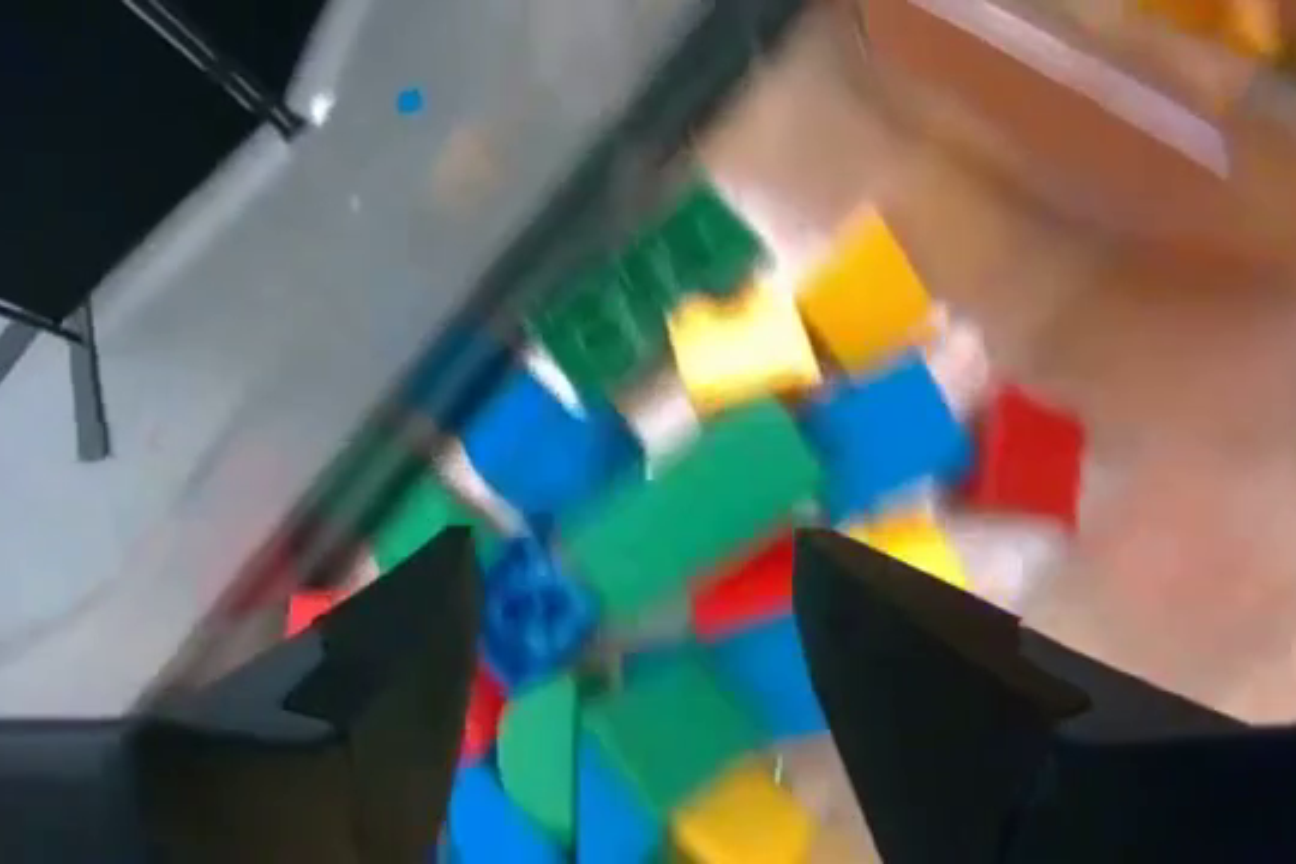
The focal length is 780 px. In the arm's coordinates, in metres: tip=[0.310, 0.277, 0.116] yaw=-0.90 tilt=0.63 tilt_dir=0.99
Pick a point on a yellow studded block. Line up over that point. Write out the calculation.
Yellow studded block: pixel (745, 358)
Where the gripper would land: (689, 601)
Error right in the picture ≈ 0.016 m
Error up in the picture ≈ 0.057 m
Picture right, in the arm's axes = (cos(yaw), sin(yaw)) = (cos(-0.90), sin(-0.90)) = (0.622, -0.783)
Picture up, in the arm's axes = (-sin(yaw), cos(yaw)) = (0.783, 0.622)
Move = error right × picture right + error up × picture up = 0.016 × (0.622, -0.783) + 0.057 × (0.783, 0.622) = (0.055, 0.023) m
Goal = tip + move = (0.310, 0.277) + (0.055, 0.023) = (0.365, 0.300) m
Distance to move = √(0.055² + 0.023²) = 0.060 m
Already lined up (within 0.02 m)? 0.060 ≥ 0.02, so no
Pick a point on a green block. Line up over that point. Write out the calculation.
Green block: pixel (670, 524)
Where the gripper would land: (689, 601)
Error right in the picture ≈ -0.003 m
Error up in the picture ≈ 0.017 m
Picture right, in the arm's axes = (cos(yaw), sin(yaw)) = (cos(-0.90), sin(-0.90)) = (0.622, -0.783)
Picture up, in the arm's axes = (-sin(yaw), cos(yaw)) = (0.783, 0.622)
Move = error right × picture right + error up × picture up = -0.003 × (0.622, -0.783) + 0.017 × (0.783, 0.622) = (0.011, 0.013) m
Goal = tip + move = (0.310, 0.277) + (0.011, 0.013) = (0.321, 0.290) m
Distance to move = √(0.011² + 0.013²) = 0.017 m
Already lined up (within 0.02 m)? 0.017 < 0.02, so yes
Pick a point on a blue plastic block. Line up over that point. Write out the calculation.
Blue plastic block: pixel (884, 433)
Where the gripper would land: (689, 601)
Error right in the picture ≈ 0.047 m
Error up in the picture ≈ 0.038 m
Picture right, in the arm's axes = (cos(yaw), sin(yaw)) = (cos(-0.90), sin(-0.90)) = (0.622, -0.783)
Picture up, in the arm's axes = (-sin(yaw), cos(yaw)) = (0.783, 0.622)
Move = error right × picture right + error up × picture up = 0.047 × (0.622, -0.783) + 0.038 × (0.783, 0.622) = (0.059, -0.013) m
Goal = tip + move = (0.310, 0.277) + (0.059, -0.013) = (0.369, 0.264) m
Distance to move = √(0.059² + (-0.013)²) = 0.060 m
Already lined up (within 0.02 m)? 0.060 ≥ 0.02, so no
